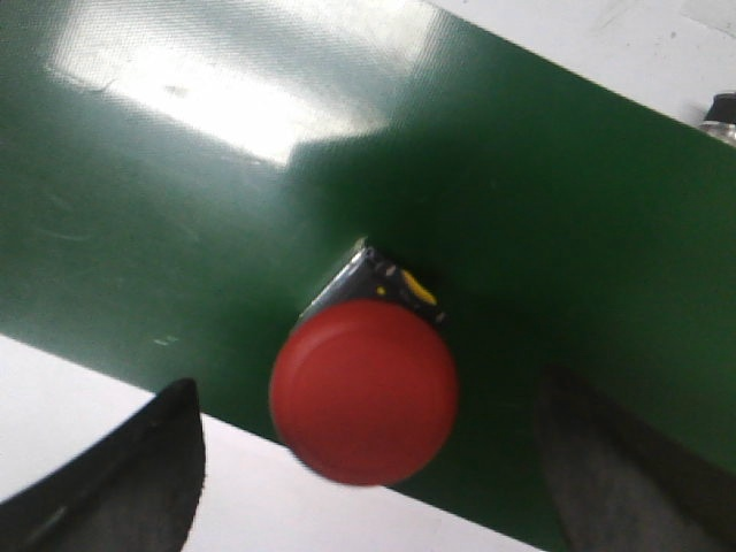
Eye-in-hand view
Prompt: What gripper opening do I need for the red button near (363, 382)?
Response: Roughly 1.6 in.

